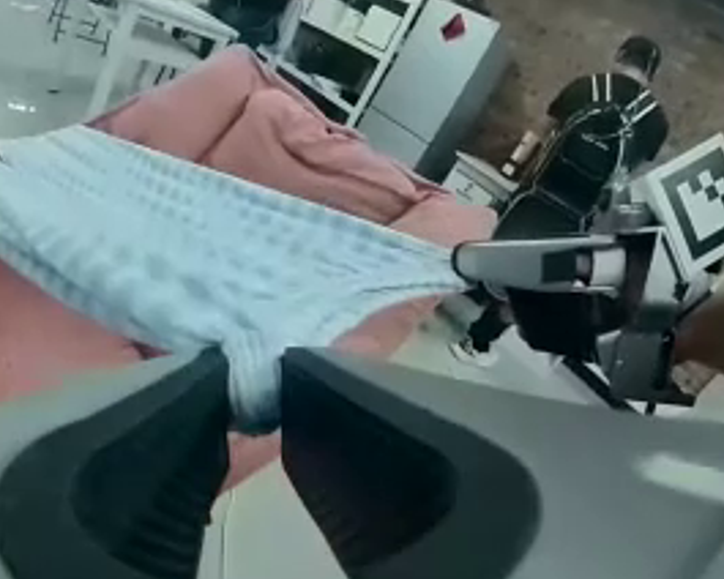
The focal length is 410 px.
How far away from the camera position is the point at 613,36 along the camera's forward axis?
88.92 inches

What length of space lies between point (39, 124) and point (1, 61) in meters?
0.781

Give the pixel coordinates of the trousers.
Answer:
(157,238)

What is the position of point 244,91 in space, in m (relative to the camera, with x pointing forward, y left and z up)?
(0.711, 0.218, 0.378)

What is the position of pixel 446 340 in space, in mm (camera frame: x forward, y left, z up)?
(2217, -424, -258)

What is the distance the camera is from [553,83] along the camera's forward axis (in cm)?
252.4

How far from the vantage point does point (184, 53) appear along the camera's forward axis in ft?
5.211

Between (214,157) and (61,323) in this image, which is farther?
(214,157)

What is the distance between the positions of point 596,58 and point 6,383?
3.176 metres

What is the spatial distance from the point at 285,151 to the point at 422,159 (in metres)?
2.026

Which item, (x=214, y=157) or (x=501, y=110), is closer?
(x=214, y=157)

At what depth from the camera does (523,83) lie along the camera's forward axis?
261.8 centimetres

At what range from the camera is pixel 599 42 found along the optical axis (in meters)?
2.309

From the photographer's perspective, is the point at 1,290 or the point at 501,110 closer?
the point at 1,290

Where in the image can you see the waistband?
(255, 386)

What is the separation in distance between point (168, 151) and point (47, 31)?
309.2 cm

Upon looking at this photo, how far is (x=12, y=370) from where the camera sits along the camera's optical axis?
1.509 ft

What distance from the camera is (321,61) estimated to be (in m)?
2.860

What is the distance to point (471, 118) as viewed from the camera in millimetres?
2699
